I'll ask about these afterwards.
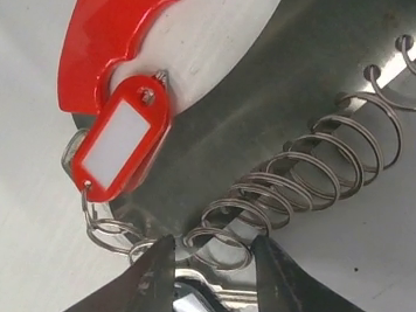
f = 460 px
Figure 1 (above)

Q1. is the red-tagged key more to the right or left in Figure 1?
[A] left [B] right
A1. A

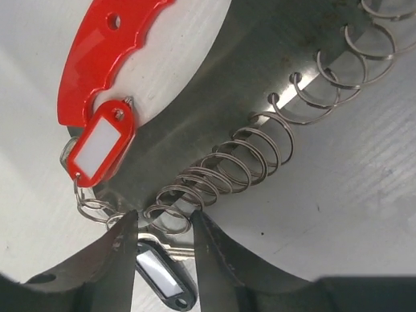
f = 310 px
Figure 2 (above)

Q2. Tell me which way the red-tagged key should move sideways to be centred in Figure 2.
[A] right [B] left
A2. A

